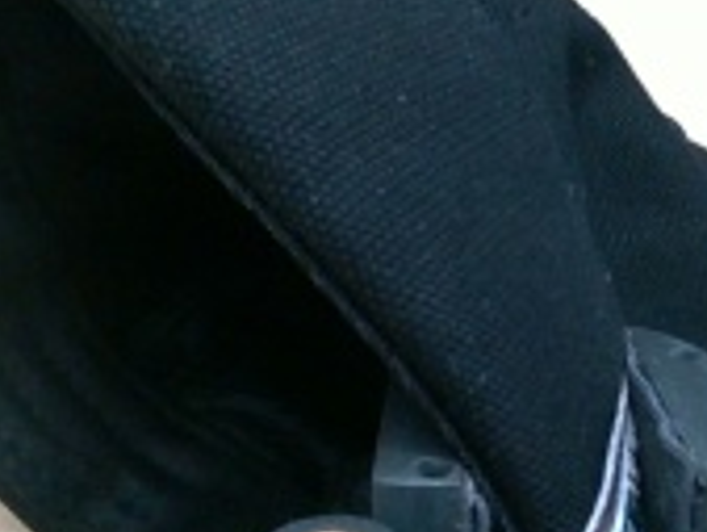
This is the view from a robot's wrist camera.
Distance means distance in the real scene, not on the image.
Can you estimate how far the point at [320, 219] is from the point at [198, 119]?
My estimate is 0.5 inches.
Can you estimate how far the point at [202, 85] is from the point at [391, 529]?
My estimate is 1.5 inches.
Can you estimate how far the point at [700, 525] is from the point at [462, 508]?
My estimate is 0.8 inches.
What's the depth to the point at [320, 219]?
The camera is 2.9 inches from the point at [320, 219].
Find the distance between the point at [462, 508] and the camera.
It's 2.9 inches away.
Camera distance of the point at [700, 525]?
I'd say 2.8 inches.
